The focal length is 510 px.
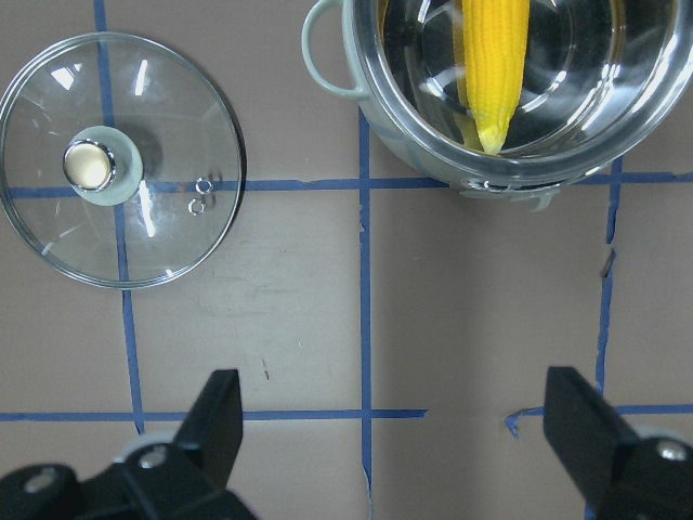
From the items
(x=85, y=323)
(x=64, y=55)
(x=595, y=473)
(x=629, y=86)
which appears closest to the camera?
(x=595, y=473)

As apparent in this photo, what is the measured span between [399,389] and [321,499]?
0.487 ft

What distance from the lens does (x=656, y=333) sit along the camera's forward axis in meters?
0.498

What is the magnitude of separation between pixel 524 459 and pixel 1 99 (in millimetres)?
622

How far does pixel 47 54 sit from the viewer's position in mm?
463

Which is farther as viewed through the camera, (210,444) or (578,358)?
(578,358)

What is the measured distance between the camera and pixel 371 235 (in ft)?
1.598

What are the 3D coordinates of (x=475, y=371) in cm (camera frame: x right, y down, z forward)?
(12.1, 11.3, 50.8)

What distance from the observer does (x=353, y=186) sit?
1.574 ft

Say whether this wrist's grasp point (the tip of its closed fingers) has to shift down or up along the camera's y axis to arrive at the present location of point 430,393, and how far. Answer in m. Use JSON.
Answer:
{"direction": "down", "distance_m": 0.099}

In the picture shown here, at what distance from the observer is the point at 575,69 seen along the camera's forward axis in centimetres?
40.2

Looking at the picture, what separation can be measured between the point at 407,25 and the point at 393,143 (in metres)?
0.103

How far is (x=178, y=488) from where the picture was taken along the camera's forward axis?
8.9 cm

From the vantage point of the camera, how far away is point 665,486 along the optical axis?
88 millimetres

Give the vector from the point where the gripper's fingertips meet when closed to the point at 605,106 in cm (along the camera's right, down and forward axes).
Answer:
(17.3, -15.0, 21.4)

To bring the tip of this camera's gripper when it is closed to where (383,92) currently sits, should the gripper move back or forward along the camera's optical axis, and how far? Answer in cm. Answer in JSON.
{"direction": "forward", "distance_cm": 17.8}

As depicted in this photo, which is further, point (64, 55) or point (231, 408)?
point (64, 55)

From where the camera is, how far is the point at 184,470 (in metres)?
0.096

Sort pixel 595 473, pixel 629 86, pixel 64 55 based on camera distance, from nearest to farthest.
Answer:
pixel 595 473, pixel 629 86, pixel 64 55

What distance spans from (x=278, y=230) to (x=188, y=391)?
191mm

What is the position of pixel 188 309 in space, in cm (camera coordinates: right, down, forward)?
(-16.5, 5.1, 50.2)

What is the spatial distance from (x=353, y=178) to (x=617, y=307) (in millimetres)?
287

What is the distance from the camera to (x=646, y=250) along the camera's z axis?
19.11 inches

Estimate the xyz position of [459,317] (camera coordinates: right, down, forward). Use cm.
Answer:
(10.3, 5.9, 49.9)

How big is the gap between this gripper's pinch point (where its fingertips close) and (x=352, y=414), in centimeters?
37.9

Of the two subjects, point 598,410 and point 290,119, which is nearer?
point 598,410

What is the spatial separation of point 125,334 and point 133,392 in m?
0.062
